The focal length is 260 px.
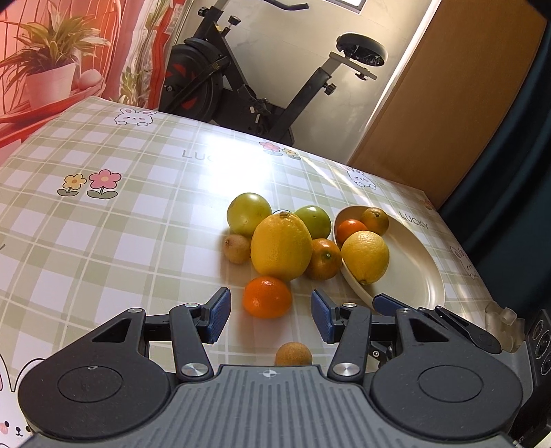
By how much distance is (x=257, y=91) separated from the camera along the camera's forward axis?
4.047 feet

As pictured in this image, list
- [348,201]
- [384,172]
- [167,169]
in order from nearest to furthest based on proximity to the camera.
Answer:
[167,169], [348,201], [384,172]

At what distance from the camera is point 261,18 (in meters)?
0.966

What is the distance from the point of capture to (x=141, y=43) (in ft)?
2.001

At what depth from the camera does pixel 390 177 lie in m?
0.672

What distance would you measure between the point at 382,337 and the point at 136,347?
8.9cm

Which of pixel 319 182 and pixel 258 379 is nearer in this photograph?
pixel 258 379

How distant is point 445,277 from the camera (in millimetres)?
370

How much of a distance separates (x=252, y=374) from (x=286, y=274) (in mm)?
162

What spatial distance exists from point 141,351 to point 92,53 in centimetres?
67.5

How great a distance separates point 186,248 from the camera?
0.763ft

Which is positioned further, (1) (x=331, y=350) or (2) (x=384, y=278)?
(2) (x=384, y=278)

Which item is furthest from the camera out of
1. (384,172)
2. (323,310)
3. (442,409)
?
(384,172)

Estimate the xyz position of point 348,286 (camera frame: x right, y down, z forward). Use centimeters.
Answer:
(8.7, 6.0, 27.3)

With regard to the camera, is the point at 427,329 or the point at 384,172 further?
the point at 384,172

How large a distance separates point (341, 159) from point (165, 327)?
57.76 inches

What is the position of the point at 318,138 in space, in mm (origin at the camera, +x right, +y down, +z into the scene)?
(275, -535, 1369)

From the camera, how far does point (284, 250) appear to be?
0.691 ft

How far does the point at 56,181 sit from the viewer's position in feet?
0.709

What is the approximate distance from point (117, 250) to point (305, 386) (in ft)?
0.680

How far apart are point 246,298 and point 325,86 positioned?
939 millimetres

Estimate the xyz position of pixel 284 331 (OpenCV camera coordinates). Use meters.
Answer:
(0.013, 0.084, 0.211)

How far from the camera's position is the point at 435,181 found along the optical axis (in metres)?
0.617
